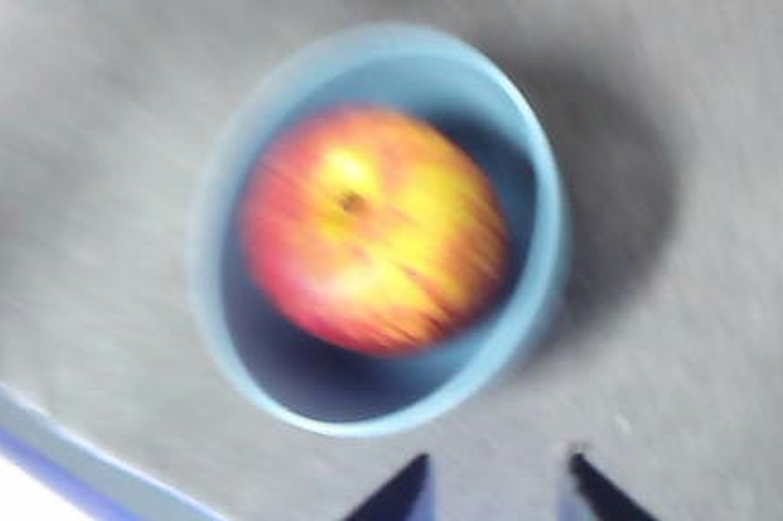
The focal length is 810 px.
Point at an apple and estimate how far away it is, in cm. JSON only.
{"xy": [373, 228], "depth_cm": 22.8}
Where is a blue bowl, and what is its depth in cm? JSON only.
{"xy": [326, 389], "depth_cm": 25.7}
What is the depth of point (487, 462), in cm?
27.3
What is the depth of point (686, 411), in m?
0.25
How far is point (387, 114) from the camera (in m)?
0.25
